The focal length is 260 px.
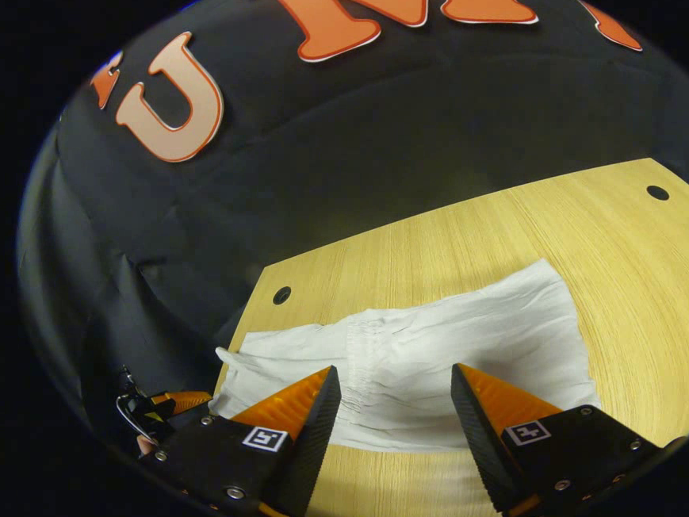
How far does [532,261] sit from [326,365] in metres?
0.340

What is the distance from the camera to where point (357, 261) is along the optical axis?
19.47 inches

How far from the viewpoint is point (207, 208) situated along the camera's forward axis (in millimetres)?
524

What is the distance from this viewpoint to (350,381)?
0.291 meters

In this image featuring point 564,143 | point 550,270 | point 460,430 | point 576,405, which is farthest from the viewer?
point 564,143

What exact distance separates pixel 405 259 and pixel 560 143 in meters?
0.392

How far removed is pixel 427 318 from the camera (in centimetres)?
31.1

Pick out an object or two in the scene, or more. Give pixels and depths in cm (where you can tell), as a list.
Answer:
- table (655, 287)
- trousers (425, 342): 28.4 cm

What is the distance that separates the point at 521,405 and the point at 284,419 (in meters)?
0.103

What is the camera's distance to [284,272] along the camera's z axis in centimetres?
61.9

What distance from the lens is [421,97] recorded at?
0.952ft

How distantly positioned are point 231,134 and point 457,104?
0.376 meters

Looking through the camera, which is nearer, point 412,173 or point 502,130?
point 502,130

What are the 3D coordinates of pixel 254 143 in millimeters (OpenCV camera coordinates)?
(-167, -225, 387)

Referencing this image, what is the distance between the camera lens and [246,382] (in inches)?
15.02

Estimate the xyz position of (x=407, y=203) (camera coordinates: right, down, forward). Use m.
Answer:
(0.121, -0.124, 0.479)

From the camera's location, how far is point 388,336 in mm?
322

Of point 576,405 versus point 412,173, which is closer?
point 576,405
